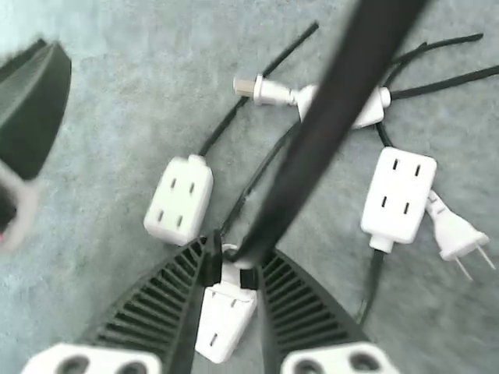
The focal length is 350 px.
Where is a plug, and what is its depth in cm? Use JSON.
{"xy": [453, 234], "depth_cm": 19.1}
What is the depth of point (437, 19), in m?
0.256
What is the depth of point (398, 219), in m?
0.192
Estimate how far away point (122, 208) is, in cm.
24.3
